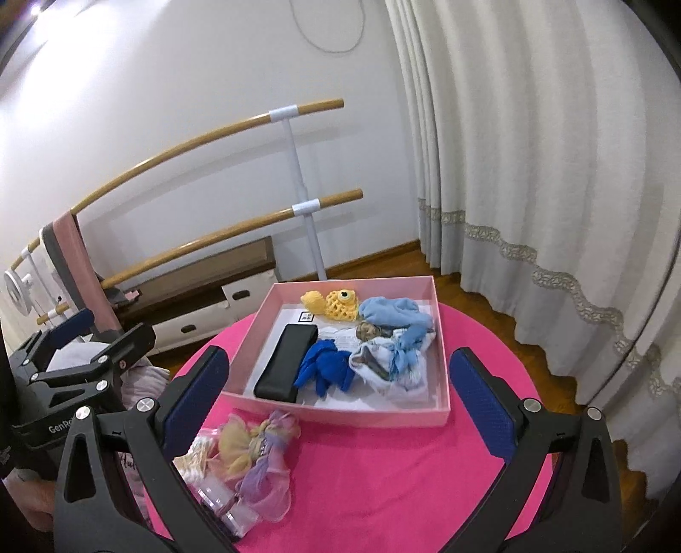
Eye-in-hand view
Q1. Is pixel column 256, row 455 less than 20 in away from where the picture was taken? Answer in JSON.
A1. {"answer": true}

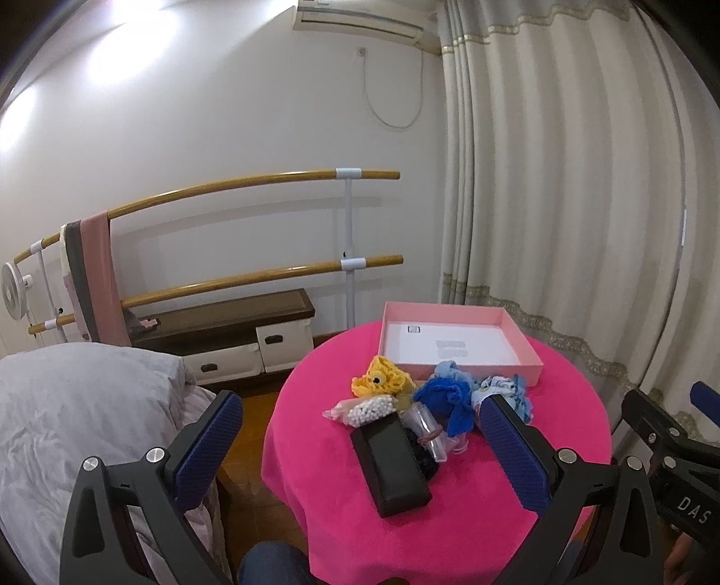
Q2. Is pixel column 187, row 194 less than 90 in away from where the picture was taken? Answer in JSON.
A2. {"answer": true}

